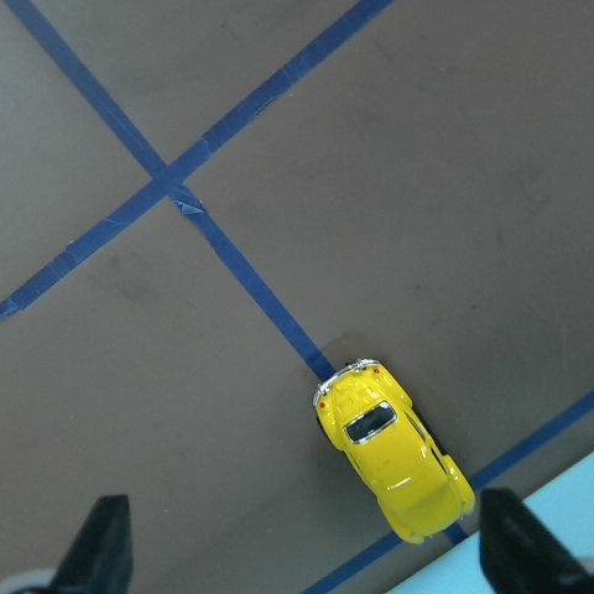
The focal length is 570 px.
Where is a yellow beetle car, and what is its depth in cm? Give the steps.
Position in the image: (368, 417)
Edge pixels: (338, 373), (445, 527)
Span in the image = √((445 - 338)² + (527 - 373)²) = 188 px
Actual span ≈ 9.6 cm
Distance = focal length · actual span / span in the image = 570 · 9.6 / 188 = 29.1 cm
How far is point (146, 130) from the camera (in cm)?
27.8
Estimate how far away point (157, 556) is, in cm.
33.2
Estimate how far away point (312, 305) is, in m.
0.30
